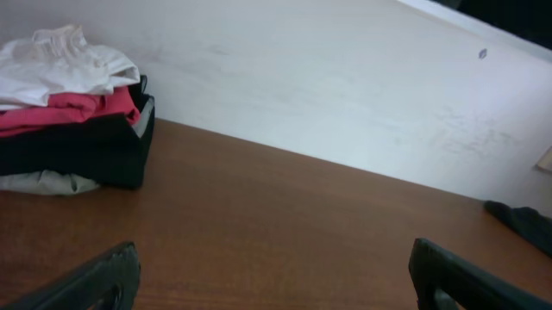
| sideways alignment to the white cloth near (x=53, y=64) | left: 29.9cm |
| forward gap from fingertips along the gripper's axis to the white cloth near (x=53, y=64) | 31.3cm |
